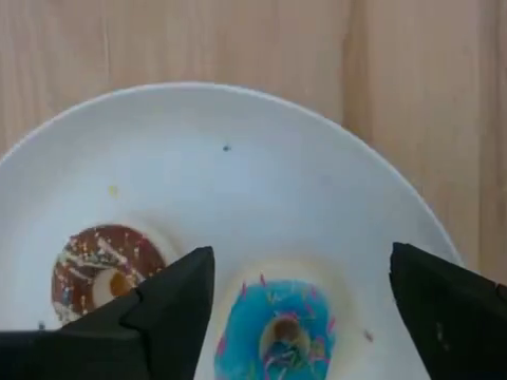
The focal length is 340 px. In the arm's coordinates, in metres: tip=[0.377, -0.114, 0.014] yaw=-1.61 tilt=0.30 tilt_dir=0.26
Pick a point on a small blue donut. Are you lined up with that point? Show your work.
Small blue donut: pixel (281, 329)
Where the gripper would land: (299, 242)
Error right in the picture ≈ -0.006 m
Error up in the picture ≈ -0.024 m
Picture right, in the arm's axes = (cos(yaw), sin(yaw)) = (cos(-1.61), sin(-1.61)) = (-0.039, -0.999)
Picture up, in the arm's axes = (-sin(yaw), cos(yaw)) = (0.999, -0.039)
Move = error right · picture right + error up · picture up = -0.006 · (-0.039, -0.999) + (-0.024) · (0.999, -0.039) = (-0.024, 0.007) m
Goal = tip + move = (0.377, -0.114) + (-0.024, 0.007) = (0.353, -0.107) m
Distance to move = √((-0.024)² + 0.007²) = 0.025 m
Lined up (within 0.02 m)? 0.025 ≥ 0.02, so no
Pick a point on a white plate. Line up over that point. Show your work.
White plate: pixel (245, 149)
Where the gripper would land: (299, 242)
Error right in the picture ≈ -0.019 m
Error up in the picture ≈ 0.034 m
Picture right, in the arm's axes = (cos(yaw), sin(yaw)) = (cos(-1.61), sin(-1.61)) = (-0.039, -0.999)
Picture up, in the arm's axes = (-sin(yaw), cos(yaw)) = (0.999, -0.039)
Move = error right · picture right + error up · picture up = -0.019 · (-0.039, -0.999) + 0.034 · (0.999, -0.039) = (0.035, 0.018) m
Goal = tip + move = (0.377, -0.114) + (0.035, 0.018) = (0.412, -0.096) m
Distance to move = √(0.035² + 0.018²) = 0.039 m
Lined up to begin with (within 0.02 m)? 0.039 ≥ 0.02, so no
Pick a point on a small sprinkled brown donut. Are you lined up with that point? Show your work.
Small sprinkled brown donut: pixel (108, 268)
Where the gripper would land: (299, 242)
Error right in the picture ≈ -0.066 m
Error up in the picture ≈ -0.008 m
Picture right, in the arm's axes = (cos(yaw), sin(yaw)) = (cos(-1.61), sin(-1.61)) = (-0.039, -0.999)
Picture up, in the arm's axes = (-sin(yaw), cos(yaw)) = (0.999, -0.039)
Move = error right · picture right + error up · picture up = -0.066 · (-0.039, -0.999) + (-0.008) · (0.999, -0.039) = (-0.005, 0.066) m
Goal = tip + move = (0.377, -0.114) + (-0.005, 0.066) = (0.372, -0.048) m
Distance to move = √((-0.005)² + 0.066²) = 0.066 m
Lined up (within 0.02 m)? 0.066 ≥ 0.02, so no
